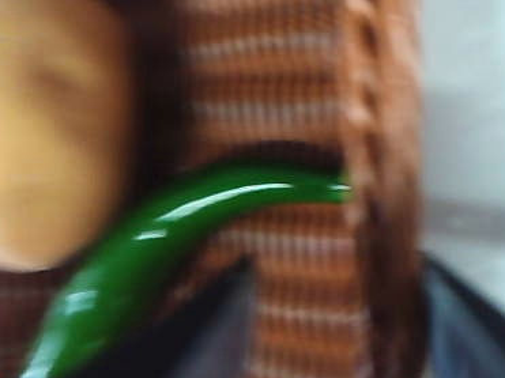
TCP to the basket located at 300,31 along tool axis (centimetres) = 8
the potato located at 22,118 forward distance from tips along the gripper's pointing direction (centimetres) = 5
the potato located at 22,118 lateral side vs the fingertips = left
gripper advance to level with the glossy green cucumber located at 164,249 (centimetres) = 5
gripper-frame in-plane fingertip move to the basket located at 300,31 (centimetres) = 1 left, then 4 up
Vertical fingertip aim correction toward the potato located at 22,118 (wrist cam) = up
